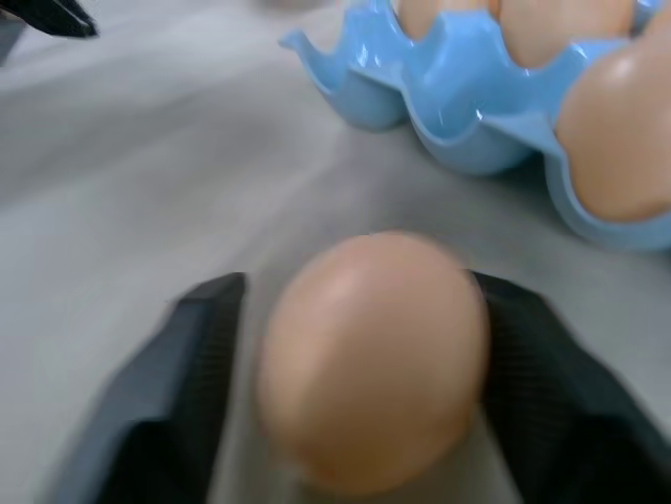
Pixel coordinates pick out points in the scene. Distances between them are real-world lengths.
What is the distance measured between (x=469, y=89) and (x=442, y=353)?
0.11 metres

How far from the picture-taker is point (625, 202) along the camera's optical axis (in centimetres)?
8.9

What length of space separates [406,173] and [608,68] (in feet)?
0.22

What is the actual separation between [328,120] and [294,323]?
0.389 ft

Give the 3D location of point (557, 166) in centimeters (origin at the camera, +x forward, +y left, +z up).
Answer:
(9.6, -5.3, 2.0)

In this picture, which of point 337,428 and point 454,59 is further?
point 454,59

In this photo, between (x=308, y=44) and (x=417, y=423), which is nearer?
(x=417, y=423)

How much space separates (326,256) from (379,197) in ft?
0.19

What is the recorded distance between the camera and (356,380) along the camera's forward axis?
0.07m

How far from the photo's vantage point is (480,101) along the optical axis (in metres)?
0.14

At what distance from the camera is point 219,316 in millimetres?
76

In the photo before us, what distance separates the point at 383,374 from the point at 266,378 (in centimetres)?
2.2

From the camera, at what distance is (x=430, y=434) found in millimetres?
67

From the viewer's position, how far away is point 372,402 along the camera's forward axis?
2.60 inches

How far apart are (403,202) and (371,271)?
65 millimetres

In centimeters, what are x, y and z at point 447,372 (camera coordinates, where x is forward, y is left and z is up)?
(6.8, -1.9, -2.0)

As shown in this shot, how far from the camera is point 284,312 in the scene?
0.08m

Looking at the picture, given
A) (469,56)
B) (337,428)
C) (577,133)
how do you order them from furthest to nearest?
(469,56)
(577,133)
(337,428)

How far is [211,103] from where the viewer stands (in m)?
0.19

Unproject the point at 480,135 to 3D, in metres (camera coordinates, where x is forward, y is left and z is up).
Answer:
(0.107, -0.039, 0.030)

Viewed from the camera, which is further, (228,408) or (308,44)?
(308,44)

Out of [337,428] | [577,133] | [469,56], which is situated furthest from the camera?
[469,56]

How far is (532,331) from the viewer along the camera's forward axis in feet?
0.22
